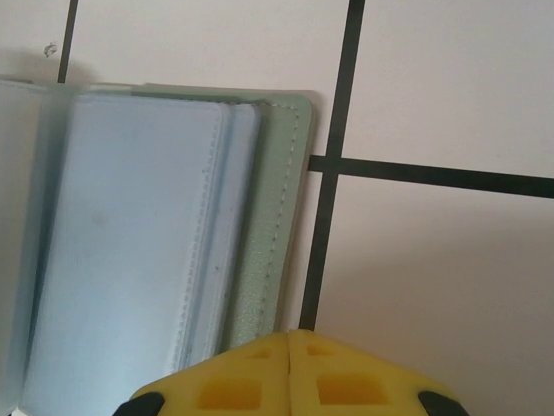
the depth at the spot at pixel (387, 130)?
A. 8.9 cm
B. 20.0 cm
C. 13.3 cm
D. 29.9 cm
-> A
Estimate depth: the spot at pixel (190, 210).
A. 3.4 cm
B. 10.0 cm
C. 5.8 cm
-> B
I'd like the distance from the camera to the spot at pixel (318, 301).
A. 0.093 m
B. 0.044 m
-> A
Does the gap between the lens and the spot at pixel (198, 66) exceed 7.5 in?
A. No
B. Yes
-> A
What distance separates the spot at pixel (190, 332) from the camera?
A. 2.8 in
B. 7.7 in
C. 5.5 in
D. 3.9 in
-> D
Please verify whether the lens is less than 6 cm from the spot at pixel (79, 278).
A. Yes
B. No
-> B
